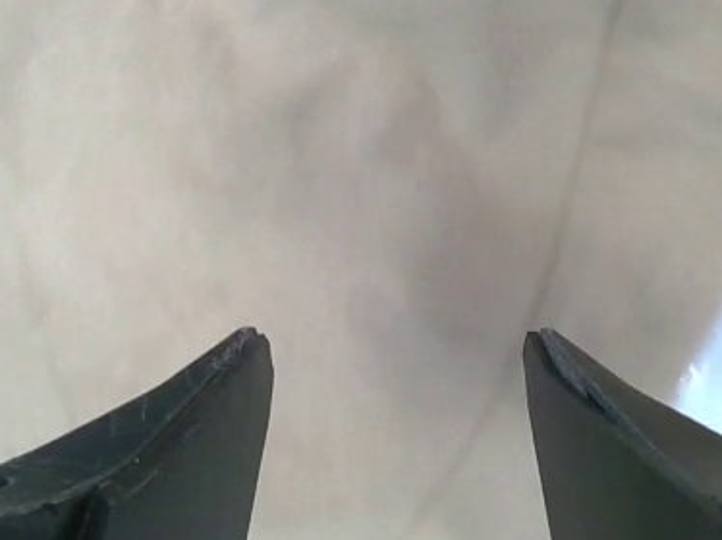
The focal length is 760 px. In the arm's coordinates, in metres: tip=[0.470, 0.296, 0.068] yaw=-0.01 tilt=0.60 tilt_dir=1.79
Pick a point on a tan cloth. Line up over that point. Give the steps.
Tan cloth: at (182, 105)
Going straight down, the gripper lands at: (425, 268)
Offset right in the picture ≈ -0.061 m
Offset up in the picture ≈ 0.040 m
Picture right, in the arm's axes = (cos(yaw), sin(yaw)) = (cos(-0.01), sin(-0.01)) = (1.000, -0.010)
Picture up, in the arm's axes = (-sin(yaw), cos(yaw)) = (0.010, 1.000)
Move = offset right × picture right + offset up × picture up = -0.061 × (1.000, -0.010) + 0.040 × (0.010, 1.000) = (-0.061, 0.041) m
New position = tip + move = (0.470, 0.296) + (-0.061, 0.041) = (0.409, 0.337) m
Length of the move = √((-0.061)² + 0.041²) = 0.073 m
Lined up before the move (within 0.02 m)? 0.073 ≥ 0.02, so no
